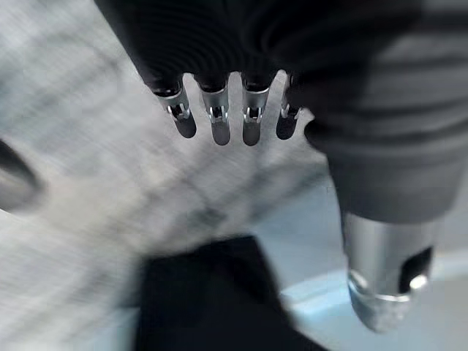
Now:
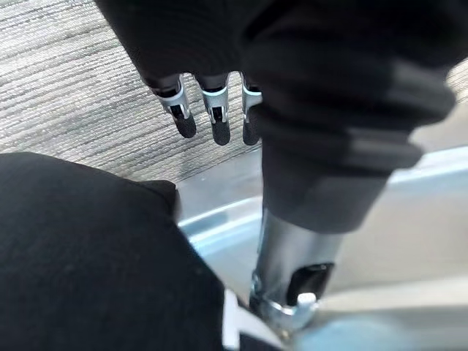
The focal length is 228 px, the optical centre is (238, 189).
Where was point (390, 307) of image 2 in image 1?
out of view
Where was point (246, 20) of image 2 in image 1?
on the gripper
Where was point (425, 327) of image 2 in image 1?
out of view
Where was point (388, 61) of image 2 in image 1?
on the gripper
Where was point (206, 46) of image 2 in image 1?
on the gripper
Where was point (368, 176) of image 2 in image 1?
on the gripper
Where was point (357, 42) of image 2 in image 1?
on the gripper
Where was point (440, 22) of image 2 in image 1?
on the gripper
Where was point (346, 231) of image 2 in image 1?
on the gripper
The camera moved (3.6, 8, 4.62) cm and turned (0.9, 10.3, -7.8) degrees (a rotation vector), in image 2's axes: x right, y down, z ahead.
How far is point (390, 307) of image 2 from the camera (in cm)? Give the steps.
Match in image 1: out of view, so can't triangulate
Estimated depth ≈ 8.5 cm
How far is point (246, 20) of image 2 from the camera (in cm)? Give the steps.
Match in image 1: it moves with the camera, so can't triangulate
Estimated depth ≈ 5.1 cm
